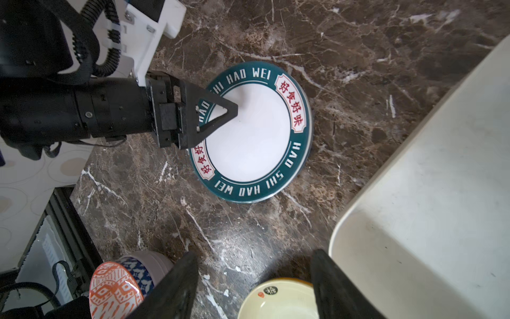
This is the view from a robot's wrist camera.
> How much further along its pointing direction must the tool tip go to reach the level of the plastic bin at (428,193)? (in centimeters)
The plastic bin at (428,193): 9.0 centimeters.
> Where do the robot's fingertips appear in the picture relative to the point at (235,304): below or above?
In the picture, the robot's fingertips are above the point at (235,304).
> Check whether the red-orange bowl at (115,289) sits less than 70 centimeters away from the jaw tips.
Yes
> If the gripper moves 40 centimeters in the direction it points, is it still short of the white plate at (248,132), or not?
No
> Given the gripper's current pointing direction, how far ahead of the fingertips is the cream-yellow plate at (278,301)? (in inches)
Looks like 2.4 inches.
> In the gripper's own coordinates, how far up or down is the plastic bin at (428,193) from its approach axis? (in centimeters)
For the arm to point straight at the plastic bin at (428,193), its up/down shift in gripper coordinates is 2.9 centimeters down.
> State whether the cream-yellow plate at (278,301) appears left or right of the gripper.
Hmm, right.
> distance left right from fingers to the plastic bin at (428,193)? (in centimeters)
For the plastic bin at (428,193): 18.6 centimeters right.
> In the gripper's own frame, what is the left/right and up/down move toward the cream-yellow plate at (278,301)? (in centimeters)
Shift 3.0 centimeters right and 16.0 centimeters down.
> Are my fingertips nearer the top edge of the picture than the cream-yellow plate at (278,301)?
Yes.
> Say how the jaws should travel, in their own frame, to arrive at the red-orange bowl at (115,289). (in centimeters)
Shift 21.5 centimeters left, 20.8 centimeters down and 10.1 centimeters forward.
